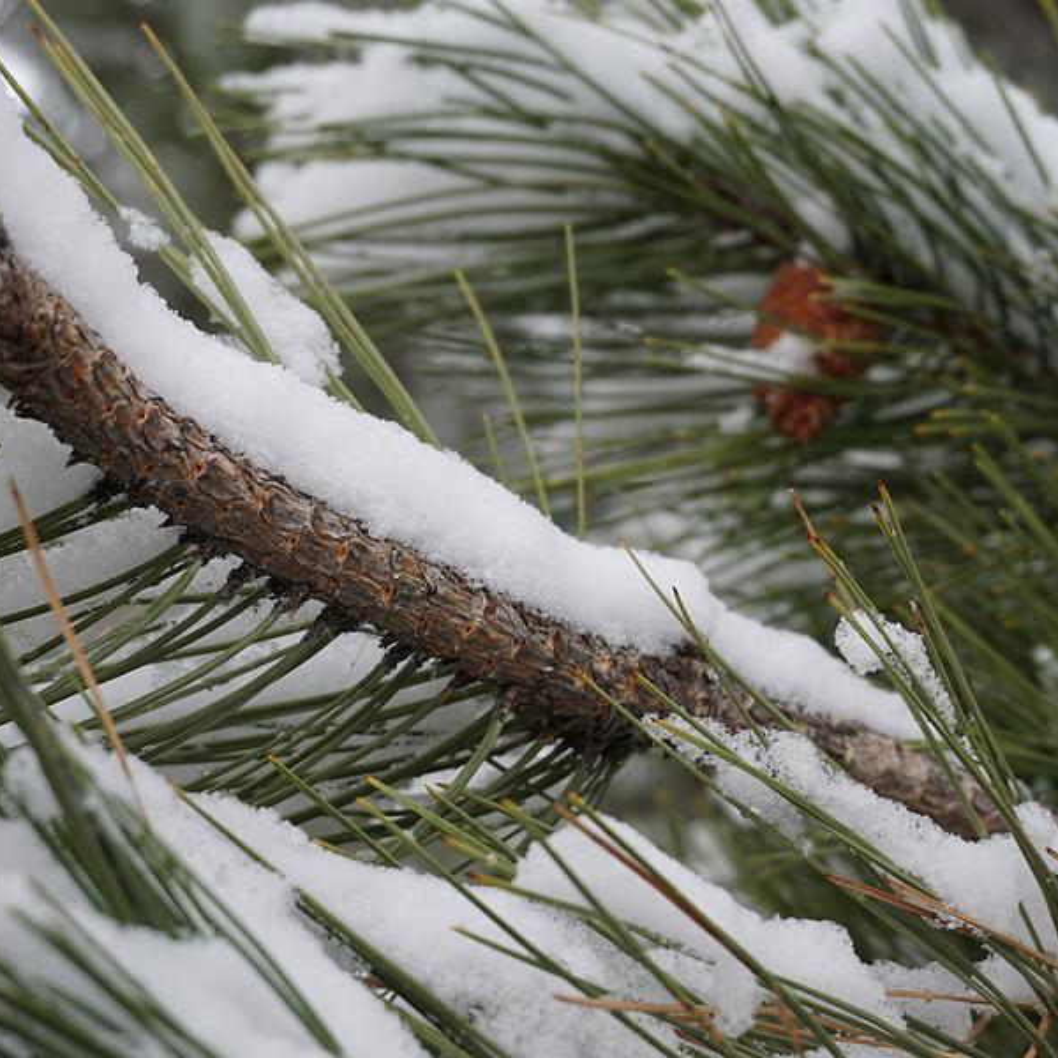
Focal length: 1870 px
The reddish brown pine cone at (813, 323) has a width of 4.4 cm.
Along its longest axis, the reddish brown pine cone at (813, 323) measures 6.5 cm.
